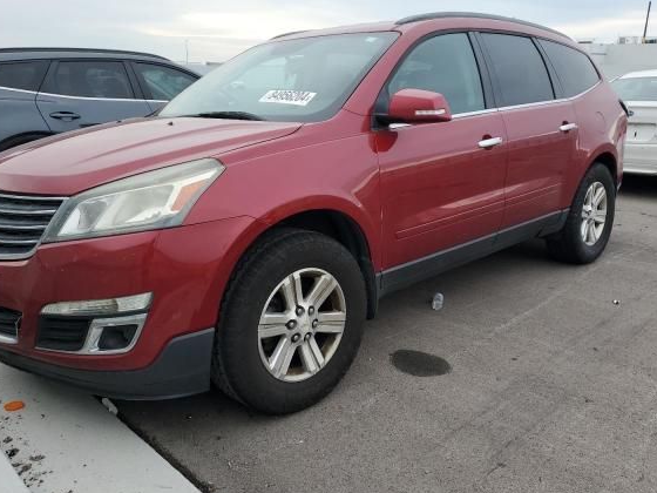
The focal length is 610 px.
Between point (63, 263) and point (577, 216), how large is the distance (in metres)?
3.75

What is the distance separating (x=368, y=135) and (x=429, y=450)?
4.67ft

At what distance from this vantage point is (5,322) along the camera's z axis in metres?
2.37

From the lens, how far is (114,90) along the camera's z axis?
620 centimetres

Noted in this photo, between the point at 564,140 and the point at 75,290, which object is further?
the point at 564,140

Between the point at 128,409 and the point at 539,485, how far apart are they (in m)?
1.74

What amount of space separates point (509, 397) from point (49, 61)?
5236 millimetres

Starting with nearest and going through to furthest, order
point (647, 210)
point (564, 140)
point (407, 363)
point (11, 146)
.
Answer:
1. point (407, 363)
2. point (564, 140)
3. point (11, 146)
4. point (647, 210)

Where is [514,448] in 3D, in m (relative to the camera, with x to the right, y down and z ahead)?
(0.74, 0.81, 2.45)

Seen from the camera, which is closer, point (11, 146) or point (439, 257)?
point (439, 257)

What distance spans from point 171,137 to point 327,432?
4.67 ft

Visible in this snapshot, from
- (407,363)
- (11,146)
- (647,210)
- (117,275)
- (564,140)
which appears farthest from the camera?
(647,210)

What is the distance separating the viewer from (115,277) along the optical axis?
7.04 ft

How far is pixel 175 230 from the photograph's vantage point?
218 cm

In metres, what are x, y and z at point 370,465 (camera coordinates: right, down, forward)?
(0.16, 0.84, 2.35)

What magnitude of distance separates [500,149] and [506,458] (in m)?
1.92

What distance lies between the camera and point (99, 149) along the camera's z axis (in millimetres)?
2571

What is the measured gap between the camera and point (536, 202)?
13.6ft

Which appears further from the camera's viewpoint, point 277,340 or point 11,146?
point 11,146

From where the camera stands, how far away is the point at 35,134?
551 centimetres

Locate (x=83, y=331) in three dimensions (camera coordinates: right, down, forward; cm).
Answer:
(-89, 31, 223)

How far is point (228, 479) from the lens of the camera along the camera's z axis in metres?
2.26

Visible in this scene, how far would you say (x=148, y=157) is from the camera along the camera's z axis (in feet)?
7.77
